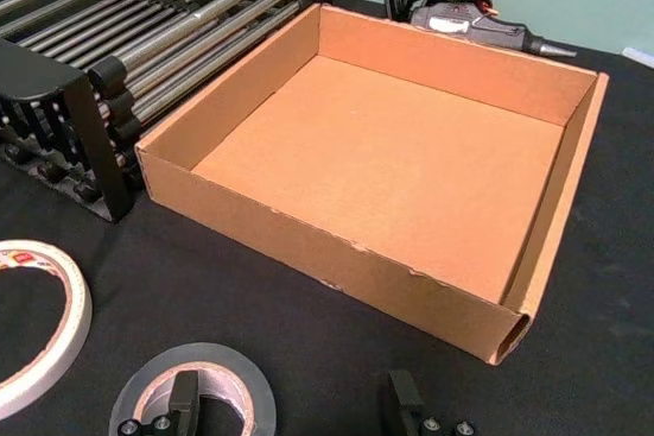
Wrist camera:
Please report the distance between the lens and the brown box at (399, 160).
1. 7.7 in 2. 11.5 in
2
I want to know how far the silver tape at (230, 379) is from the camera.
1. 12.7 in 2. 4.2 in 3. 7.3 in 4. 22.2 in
3
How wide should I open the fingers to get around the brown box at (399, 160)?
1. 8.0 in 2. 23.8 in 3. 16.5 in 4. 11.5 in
1
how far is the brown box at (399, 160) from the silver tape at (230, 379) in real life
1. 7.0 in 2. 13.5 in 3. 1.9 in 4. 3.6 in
1
